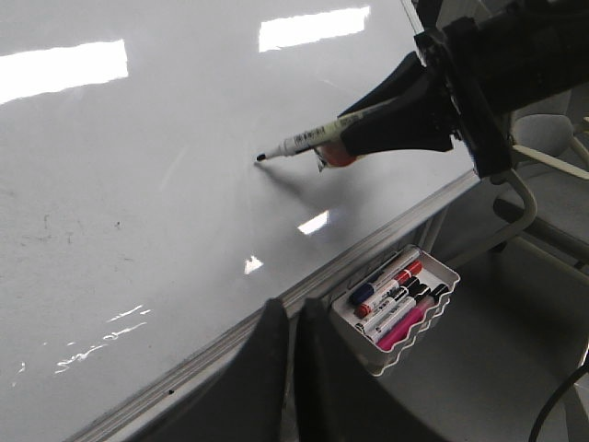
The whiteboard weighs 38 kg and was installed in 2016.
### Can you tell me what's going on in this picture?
A black gripper is holding a marker with its dark tip close to a large, shiny white board. Beside the board's edge is a small pale basket filled with markers in several colours. A grey floor and parts of a chair are visible on the right.

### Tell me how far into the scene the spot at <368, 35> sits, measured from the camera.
47.7 cm

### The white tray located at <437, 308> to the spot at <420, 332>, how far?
4.0 cm

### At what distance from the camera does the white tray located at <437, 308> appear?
59.3 cm

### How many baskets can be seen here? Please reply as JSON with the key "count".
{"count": 1}

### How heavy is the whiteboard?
The whiteboard weighs 38 kg.

